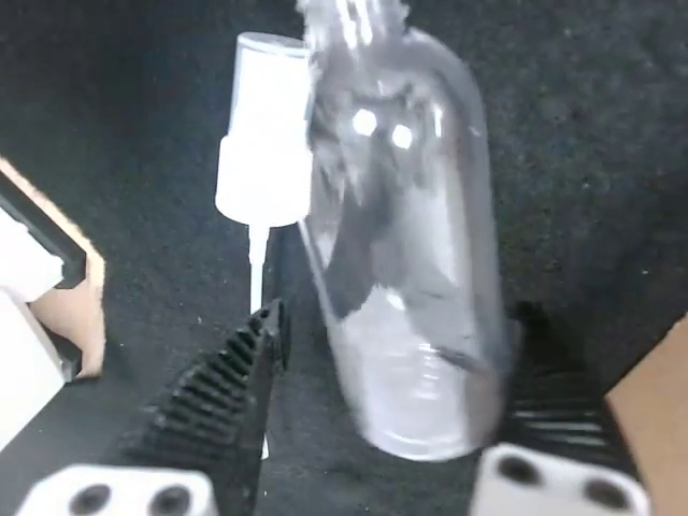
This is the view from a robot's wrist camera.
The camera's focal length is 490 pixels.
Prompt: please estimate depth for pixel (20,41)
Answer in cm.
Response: 13.5 centimeters

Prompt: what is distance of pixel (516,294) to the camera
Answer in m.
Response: 0.136 meters

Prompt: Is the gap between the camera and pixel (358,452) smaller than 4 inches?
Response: no

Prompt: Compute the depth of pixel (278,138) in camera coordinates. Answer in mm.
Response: 113 millimeters

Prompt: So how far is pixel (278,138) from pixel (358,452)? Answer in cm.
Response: 13.2 centimeters

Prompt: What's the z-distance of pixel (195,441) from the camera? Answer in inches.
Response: 3.4 inches

